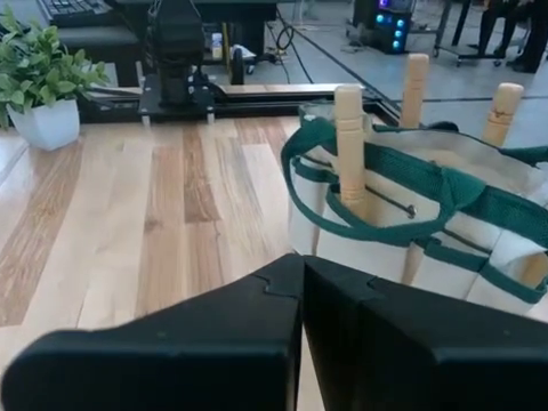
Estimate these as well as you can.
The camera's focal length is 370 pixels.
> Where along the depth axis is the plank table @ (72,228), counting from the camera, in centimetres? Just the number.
39.2
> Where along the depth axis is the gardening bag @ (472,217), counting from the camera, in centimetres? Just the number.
22.6
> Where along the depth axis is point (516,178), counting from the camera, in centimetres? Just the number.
26.7
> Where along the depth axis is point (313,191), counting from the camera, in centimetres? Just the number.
28.6
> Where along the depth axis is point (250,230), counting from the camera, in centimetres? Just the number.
40.8
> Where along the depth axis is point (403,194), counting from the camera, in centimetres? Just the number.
24.3
